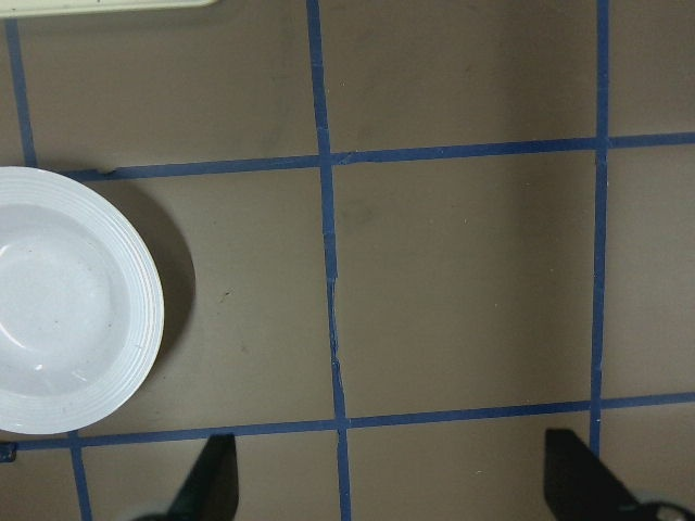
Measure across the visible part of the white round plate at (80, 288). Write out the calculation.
Real span: about 20.4 cm
Edges: (81, 185), (81, 427)
Span in pixels = 427 - 185 = 242 px
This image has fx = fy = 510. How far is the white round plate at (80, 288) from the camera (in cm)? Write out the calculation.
Distance = focal length * real span / span in pixels = 510 * 20.4 / 242 = 43.0 cm
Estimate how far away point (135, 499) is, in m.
0.473
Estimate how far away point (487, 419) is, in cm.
47.2
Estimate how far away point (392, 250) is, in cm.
44.4
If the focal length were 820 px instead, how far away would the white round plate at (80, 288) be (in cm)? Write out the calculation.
Distance = focal length * real span / span in pixels = 820 * 20.4 / 242 = 69.1 cm
